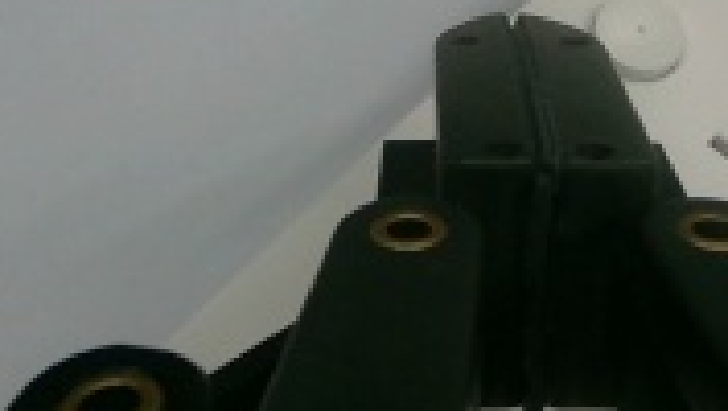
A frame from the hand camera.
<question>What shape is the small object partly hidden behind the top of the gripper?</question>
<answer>It is round, like a flat disc.</answer>
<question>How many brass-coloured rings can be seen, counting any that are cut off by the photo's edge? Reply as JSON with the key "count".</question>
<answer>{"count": 3}</answer>
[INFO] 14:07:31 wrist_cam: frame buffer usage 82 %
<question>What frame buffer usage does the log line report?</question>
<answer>82 %</answer>
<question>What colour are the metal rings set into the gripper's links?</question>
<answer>They are a brassy gold colour.</answer>
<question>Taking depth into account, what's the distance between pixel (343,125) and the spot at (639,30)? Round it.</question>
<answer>6 centimeters</answer>
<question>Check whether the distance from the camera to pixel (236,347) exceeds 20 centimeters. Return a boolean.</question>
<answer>false</answer>
